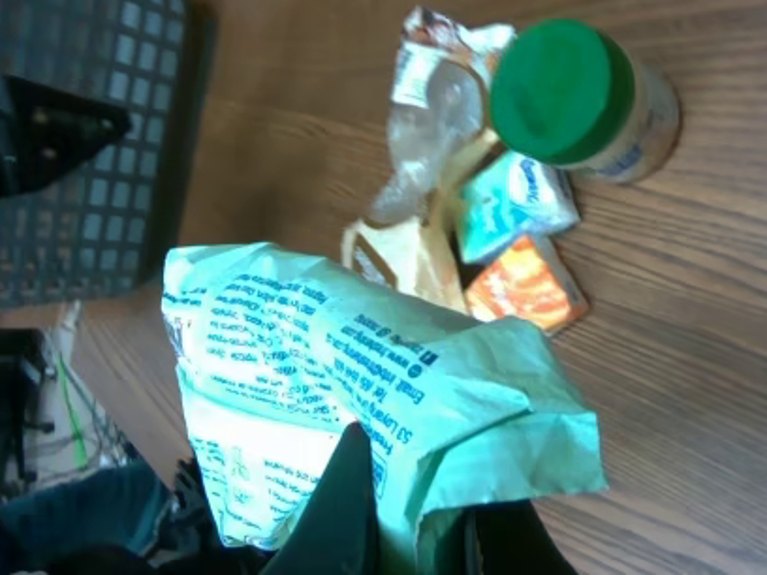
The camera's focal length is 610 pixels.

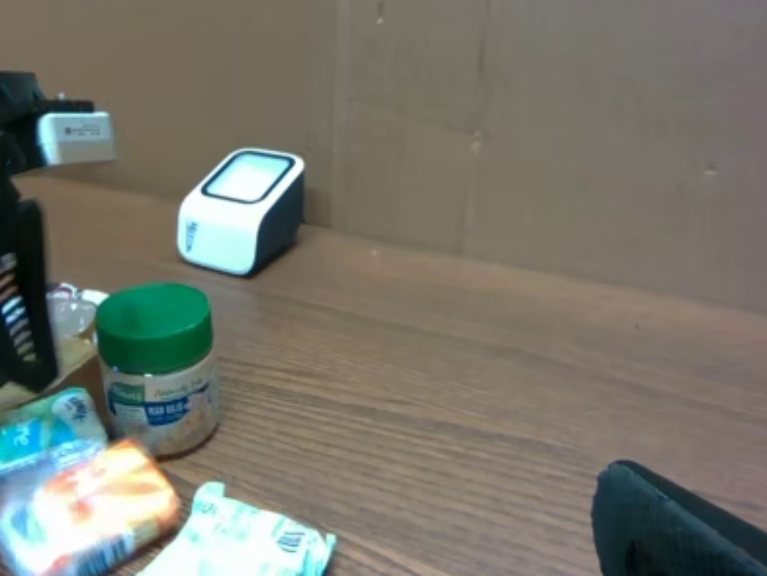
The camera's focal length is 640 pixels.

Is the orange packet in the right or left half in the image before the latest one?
right
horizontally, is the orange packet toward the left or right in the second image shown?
left
